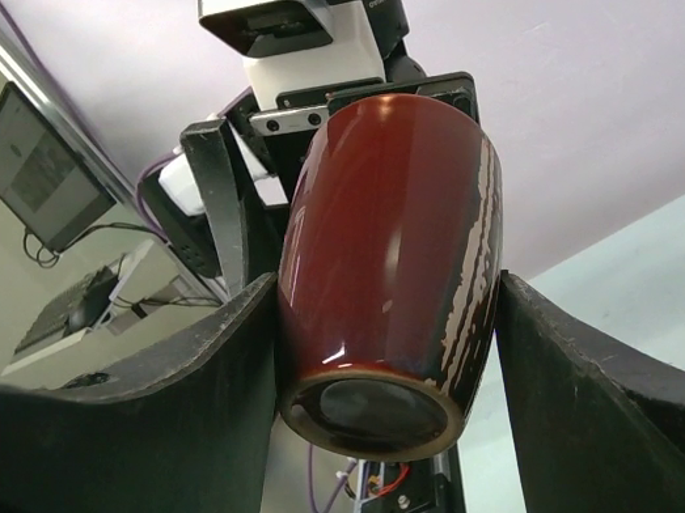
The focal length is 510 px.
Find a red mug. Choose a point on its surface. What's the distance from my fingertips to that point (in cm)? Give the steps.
Where the fingertips would meet: at (390, 283), depth ≈ 14.9 cm
Red mug: at (390, 268), depth ≈ 12.0 cm
Forward = object depth - fingertip depth = 12.0 - 14.9 = -2.9 cm
Right of the fingertips ≈ 0.0 cm
Down from the fingertips ≈ -0.7 cm
Distance = sqrt(forward^2 + right^2 + down^2) = sqrt((-2.9)^2 + 0.0^2 + (-0.7)^2) = 3.0 cm
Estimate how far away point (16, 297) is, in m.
1.04
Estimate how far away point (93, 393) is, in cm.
6.5
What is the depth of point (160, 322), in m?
0.97
